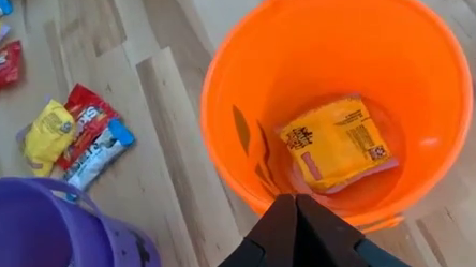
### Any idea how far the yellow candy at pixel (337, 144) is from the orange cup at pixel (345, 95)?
Approximately 4.7 cm

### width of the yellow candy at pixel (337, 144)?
Approximately 7.6 cm

